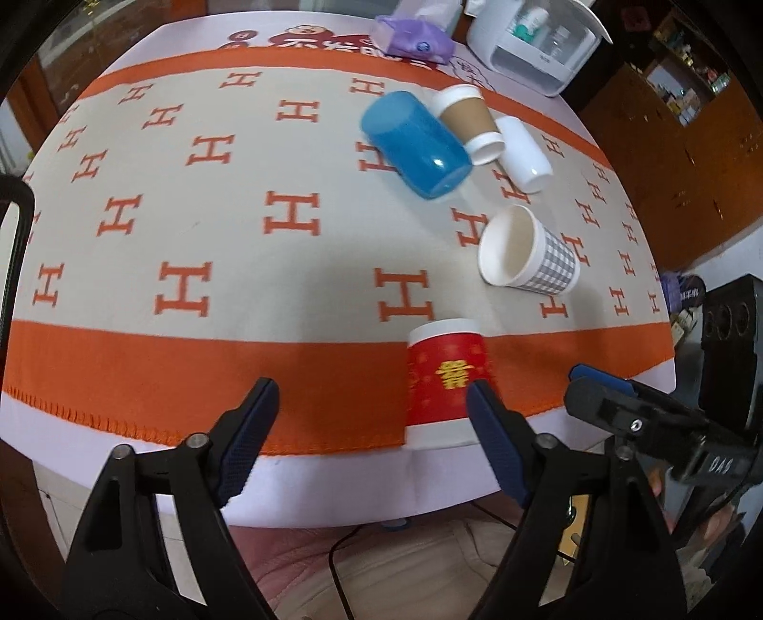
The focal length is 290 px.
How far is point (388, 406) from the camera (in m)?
0.205
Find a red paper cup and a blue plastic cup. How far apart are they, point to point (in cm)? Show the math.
Red paper cup: pixel (446, 352), depth ≈ 17.1 cm
Blue plastic cup: pixel (425, 151), depth ≈ 23.9 cm
Gap in the image plane ≈ 16.6 cm
Depth gap = 23.9 - 17.1 = 6.8 cm
Total distance = sqrt(gap in the image plane^2 + depth gap^2) = sqrt(16.6^2 + 6.8^2) = 17.9 cm
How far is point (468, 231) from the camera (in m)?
0.279
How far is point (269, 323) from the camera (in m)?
0.202
